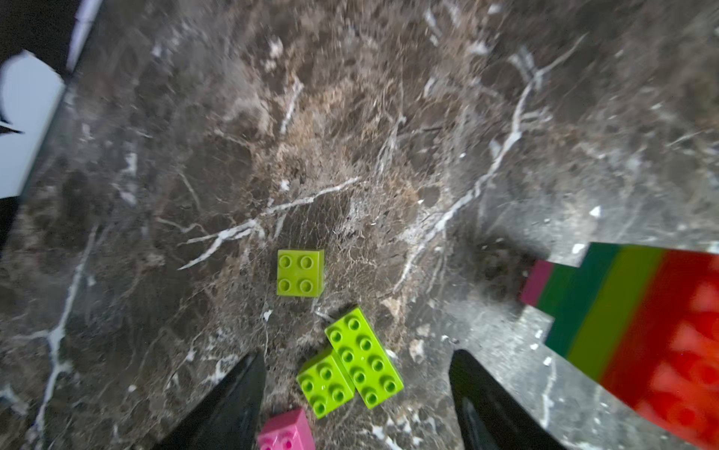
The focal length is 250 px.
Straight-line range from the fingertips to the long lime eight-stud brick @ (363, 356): 105 mm.
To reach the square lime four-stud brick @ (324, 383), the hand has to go left.
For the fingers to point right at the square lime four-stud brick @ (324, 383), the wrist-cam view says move down.
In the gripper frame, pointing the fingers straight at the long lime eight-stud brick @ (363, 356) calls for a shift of 7 mm right and 83 mm down.
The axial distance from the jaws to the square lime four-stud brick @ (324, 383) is 50 mm.
